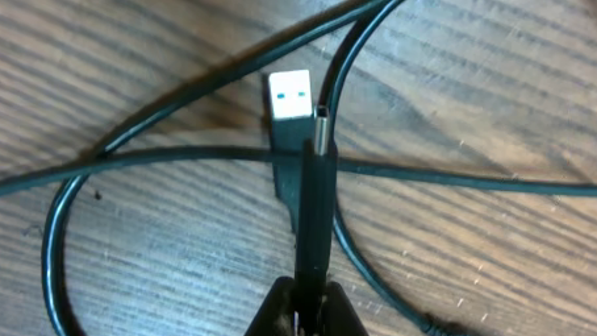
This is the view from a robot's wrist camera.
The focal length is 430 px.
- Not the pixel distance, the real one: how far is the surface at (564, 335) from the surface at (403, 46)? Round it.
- 13 cm
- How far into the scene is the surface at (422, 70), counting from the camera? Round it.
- 13 cm
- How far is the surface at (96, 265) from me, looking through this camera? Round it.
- 14 cm
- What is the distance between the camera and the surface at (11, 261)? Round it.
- 13 cm
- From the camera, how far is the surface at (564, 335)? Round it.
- 17 cm
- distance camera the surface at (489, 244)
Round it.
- 15 cm
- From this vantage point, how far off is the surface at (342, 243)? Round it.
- 14 cm
